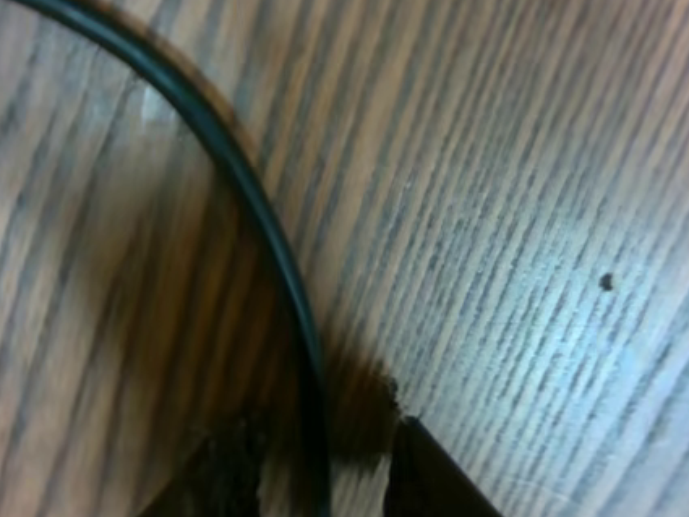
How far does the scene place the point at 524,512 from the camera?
109 mm

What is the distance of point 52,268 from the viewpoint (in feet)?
0.28

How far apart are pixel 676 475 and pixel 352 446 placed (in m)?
0.07

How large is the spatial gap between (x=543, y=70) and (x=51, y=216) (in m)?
0.08

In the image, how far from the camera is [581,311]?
0.10 metres

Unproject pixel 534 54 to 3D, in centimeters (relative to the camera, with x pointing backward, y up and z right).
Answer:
(-8.3, 3.3, 3.0)

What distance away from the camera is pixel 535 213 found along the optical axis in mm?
91

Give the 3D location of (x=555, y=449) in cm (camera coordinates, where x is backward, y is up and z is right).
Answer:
(-10.5, -3.8, 4.2)

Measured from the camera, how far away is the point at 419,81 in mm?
83

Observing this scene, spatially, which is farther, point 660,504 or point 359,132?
point 660,504

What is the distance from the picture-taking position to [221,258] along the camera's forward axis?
0.09m

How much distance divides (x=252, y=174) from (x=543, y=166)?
1.91 inches

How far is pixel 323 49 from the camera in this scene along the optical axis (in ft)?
0.26

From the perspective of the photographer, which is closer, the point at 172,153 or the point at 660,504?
the point at 172,153

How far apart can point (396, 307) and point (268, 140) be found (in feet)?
0.12

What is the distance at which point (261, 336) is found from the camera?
0.09m

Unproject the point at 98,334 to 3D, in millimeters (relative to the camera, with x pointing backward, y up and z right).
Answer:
(-90, -13, -43)

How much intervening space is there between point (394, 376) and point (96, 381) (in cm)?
5.3

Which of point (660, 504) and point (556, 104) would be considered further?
point (660, 504)

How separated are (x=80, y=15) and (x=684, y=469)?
5.44 inches

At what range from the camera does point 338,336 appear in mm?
94
